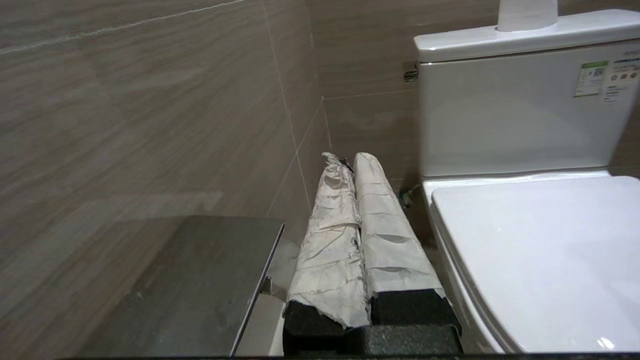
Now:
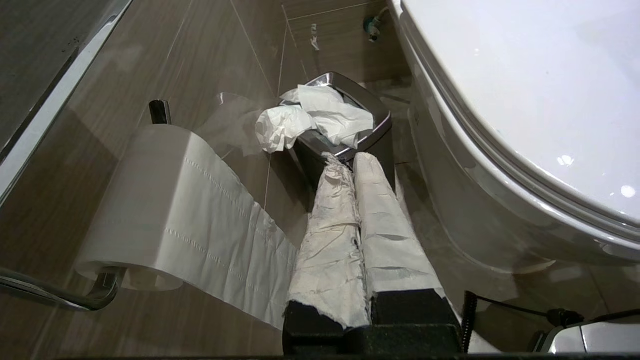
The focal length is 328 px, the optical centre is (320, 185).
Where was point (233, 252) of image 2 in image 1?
out of view
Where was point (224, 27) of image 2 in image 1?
[295, 199]
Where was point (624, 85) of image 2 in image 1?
[607, 299]
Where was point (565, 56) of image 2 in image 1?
[558, 265]
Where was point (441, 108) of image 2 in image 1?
[460, 289]
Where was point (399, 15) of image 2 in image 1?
[428, 203]
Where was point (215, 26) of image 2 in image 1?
[290, 200]
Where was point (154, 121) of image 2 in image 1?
[260, 288]
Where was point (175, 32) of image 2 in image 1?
[268, 210]
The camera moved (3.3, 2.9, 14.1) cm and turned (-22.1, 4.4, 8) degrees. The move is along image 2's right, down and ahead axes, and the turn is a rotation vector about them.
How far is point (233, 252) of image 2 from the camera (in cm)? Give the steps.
In image 1: out of view, so can't triangulate
Depth by eye ~ 27.1 cm
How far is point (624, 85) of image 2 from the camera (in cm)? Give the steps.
In image 1: (607, 299)
Lens distortion: small
Without the rotation = (607, 299) rotated by (22.1, -4.4, -8) degrees = (561, 131)
Parallax in x = 561 - 624 = -63 px
Pixels from centre = 561 - 320 = 241 px
Depth = (focal length * move right - pixels from centre * move ahead) / parallax = (328 * 3.3 - 241 * 14.1) / (-63) = (1082.4 - 3398.1) / (-63) = -2315.7 / (-63) = 36.8 cm
